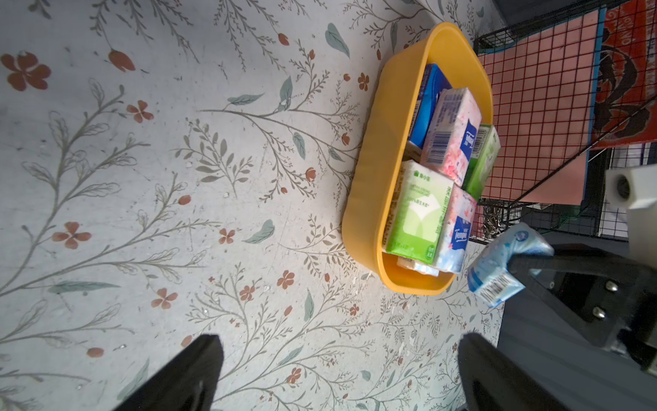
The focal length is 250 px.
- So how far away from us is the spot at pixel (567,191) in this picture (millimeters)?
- About 312 millimeters from the camera.
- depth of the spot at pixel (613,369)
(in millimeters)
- I'd estimate 523 millimeters.
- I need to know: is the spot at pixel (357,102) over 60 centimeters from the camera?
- nope
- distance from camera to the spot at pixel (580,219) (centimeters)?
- 46.1 centimeters, roughly.
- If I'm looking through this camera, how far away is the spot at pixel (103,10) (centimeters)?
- 14.1 centimeters, roughly.
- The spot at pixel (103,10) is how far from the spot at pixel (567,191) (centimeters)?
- Just about 46.9 centimeters.
